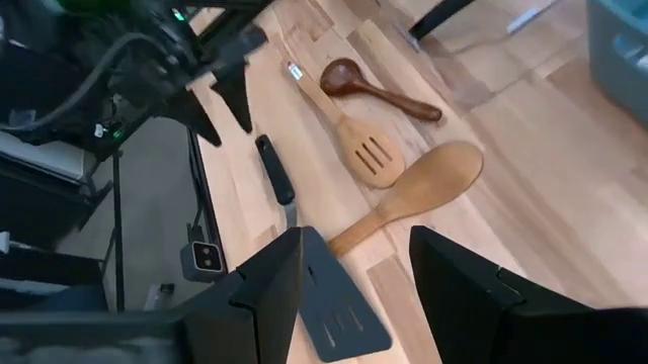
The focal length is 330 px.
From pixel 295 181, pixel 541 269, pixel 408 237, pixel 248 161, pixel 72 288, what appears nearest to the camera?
pixel 541 269

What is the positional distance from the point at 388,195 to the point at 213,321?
1.117 ft

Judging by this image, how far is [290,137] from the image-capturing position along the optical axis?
488mm

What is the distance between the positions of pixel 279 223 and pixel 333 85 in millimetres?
209

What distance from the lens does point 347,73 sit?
1.507 ft

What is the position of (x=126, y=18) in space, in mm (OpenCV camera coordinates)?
(-187, -150, 297)

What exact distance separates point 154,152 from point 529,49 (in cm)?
240.7

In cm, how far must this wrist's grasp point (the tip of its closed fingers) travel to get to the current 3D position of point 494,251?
24.6

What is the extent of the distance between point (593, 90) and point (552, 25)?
0.299 feet

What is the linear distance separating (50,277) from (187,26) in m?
2.072

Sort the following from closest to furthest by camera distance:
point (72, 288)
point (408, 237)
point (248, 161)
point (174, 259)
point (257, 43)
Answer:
point (257, 43)
point (408, 237)
point (248, 161)
point (72, 288)
point (174, 259)

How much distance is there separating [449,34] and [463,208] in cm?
22.7

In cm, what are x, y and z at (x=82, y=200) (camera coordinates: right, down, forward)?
(-186.3, 13.9, 243.8)

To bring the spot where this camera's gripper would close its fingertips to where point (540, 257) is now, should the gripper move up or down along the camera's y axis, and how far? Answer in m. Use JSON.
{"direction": "down", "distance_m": 0.047}

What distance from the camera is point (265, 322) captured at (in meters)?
0.064

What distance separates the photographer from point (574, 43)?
331mm

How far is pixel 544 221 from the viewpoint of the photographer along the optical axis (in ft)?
0.960

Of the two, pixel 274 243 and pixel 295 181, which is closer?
pixel 274 243

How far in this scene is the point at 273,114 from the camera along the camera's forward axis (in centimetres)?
52.3

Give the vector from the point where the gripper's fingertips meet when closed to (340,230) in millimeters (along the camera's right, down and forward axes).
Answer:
(2, 39, 284)

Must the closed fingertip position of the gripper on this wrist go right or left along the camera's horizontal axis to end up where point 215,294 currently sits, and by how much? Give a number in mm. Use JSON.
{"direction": "left", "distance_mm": 33}

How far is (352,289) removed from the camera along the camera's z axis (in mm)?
344

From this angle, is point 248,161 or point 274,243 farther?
point 248,161

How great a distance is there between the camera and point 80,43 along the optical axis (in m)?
0.280

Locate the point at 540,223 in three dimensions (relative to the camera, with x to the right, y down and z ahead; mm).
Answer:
(189, 38, 293)

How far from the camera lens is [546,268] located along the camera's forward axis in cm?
28.0

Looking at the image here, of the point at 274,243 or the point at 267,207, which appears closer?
the point at 274,243
